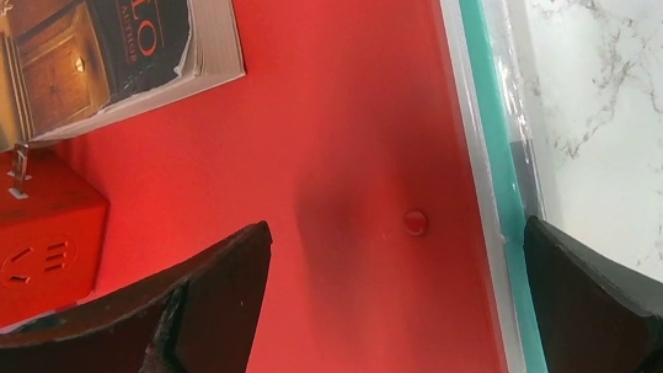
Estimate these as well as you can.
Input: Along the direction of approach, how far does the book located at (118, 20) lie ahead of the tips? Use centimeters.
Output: About 7.4 centimeters.
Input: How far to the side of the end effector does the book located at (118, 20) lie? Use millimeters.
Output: 102 millimeters left or so.
